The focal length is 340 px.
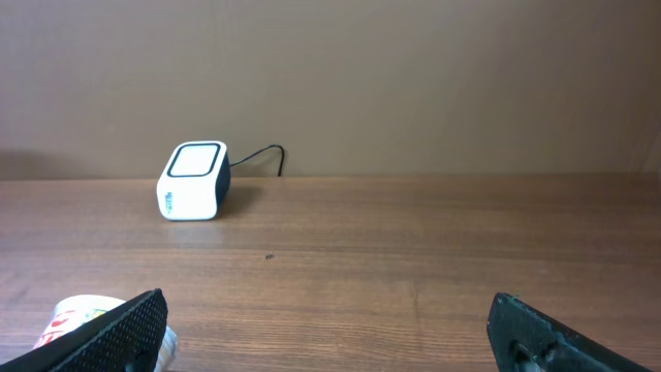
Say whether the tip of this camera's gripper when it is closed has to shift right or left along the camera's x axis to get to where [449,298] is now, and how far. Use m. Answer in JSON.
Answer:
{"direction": "right", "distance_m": 0.127}

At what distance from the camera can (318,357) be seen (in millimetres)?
289

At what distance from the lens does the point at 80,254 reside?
44.2 cm

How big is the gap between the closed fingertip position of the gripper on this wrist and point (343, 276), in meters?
0.295

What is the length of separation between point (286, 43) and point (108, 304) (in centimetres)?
44.8

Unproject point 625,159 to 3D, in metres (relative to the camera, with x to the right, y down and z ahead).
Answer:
(0.524, -0.044, 0.584)

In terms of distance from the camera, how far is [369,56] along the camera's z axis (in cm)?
54.2

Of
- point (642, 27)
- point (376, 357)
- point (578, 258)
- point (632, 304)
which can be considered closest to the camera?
point (376, 357)

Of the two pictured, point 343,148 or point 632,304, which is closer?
point 632,304

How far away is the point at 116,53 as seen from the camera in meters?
0.570

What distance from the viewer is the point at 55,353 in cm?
6.0

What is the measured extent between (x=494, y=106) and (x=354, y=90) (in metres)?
0.237

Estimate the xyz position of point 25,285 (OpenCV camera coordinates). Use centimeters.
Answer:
(-35.5, 11.9, 39.0)

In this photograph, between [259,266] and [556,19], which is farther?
[556,19]

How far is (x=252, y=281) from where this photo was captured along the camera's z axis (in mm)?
380

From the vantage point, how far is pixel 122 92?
1.970 feet

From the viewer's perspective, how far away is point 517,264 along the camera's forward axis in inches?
15.24

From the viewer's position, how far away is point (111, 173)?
67.7 centimetres

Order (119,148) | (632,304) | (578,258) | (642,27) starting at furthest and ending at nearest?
(119,148), (642,27), (578,258), (632,304)

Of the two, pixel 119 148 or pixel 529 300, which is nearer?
pixel 529 300

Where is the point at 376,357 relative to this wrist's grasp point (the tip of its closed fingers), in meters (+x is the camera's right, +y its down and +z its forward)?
(0.042, 0.113, 0.192)

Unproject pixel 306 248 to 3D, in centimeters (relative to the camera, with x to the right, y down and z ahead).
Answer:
(-2.7, 8.2, 43.1)

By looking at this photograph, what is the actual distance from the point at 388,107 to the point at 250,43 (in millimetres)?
254

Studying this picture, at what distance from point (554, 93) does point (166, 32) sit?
2.120 ft

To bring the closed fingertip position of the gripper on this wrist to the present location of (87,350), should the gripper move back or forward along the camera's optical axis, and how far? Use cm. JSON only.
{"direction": "back", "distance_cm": 3.0}

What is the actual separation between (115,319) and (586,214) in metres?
0.582

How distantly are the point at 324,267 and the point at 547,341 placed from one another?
0.337 metres
